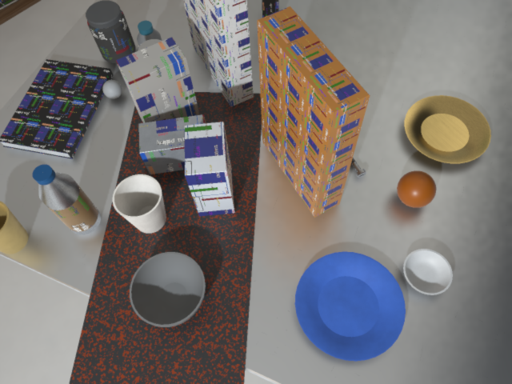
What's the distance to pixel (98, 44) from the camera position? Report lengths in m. Roughly 0.978 m
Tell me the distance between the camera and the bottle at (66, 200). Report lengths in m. Roughly 0.721 m
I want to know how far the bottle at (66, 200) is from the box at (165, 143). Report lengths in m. Roughly 0.197 m
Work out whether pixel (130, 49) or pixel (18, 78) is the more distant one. Pixel (18, 78)
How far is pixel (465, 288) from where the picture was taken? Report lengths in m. Roughly 0.751 m
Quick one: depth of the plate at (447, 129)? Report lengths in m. Roughly 0.899 m
